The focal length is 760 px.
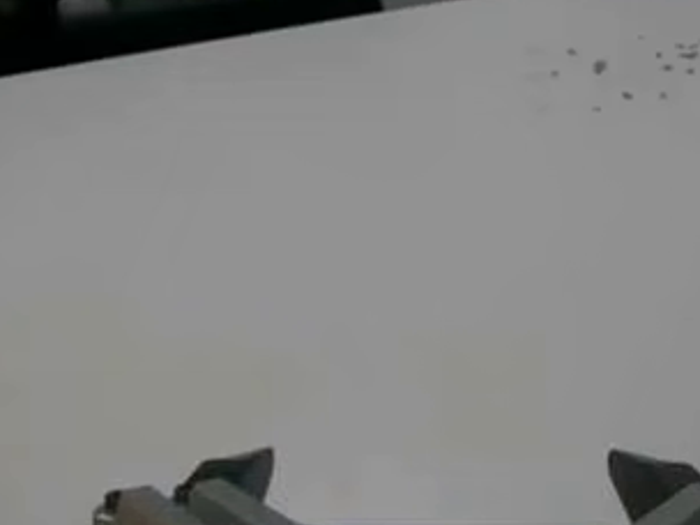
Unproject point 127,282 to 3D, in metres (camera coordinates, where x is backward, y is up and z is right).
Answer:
(-0.411, -0.011, -0.117)

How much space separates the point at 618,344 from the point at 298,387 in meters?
0.135

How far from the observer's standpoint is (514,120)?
1.462ft

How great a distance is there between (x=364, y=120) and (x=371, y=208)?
0.314 ft

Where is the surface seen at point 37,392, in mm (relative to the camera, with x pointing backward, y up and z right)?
(-361, -61, -145)

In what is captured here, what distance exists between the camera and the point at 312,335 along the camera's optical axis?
0.347 meters

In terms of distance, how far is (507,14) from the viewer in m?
0.562

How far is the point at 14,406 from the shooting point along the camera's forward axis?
35.7 cm

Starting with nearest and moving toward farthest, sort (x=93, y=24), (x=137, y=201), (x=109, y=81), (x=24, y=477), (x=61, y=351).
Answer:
(x=24, y=477), (x=61, y=351), (x=137, y=201), (x=109, y=81), (x=93, y=24)

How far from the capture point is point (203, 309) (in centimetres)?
37.9

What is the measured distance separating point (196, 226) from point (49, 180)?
0.477 ft

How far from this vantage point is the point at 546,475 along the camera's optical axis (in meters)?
0.262

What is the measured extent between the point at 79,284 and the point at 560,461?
0.277 m

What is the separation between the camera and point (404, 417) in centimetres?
29.8

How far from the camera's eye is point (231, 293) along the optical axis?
38.3 cm

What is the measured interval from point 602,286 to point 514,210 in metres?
0.071

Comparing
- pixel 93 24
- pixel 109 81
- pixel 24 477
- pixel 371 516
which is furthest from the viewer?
pixel 93 24

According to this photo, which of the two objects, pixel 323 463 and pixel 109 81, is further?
pixel 109 81

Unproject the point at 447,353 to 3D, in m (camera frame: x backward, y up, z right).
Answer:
(-0.319, -0.039, 0.042)

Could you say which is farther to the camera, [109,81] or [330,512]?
[109,81]

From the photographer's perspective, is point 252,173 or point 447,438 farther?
point 252,173

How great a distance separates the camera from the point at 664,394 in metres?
0.276

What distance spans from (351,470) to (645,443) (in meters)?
0.109
